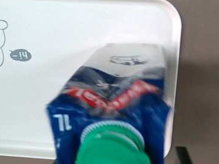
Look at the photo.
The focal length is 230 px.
What is the depth value of the carton seen at (112, 107)? In cm, please.
Answer:
approx. 10.2 cm
In this wrist-cam shot, should you move up or down to point straight at the carton seen at (112, 107)?
Answer:
up
How far is the carton seen at (112, 107) laterally from where the fingertips are? In cm, please.
Answer:
0.3 cm left
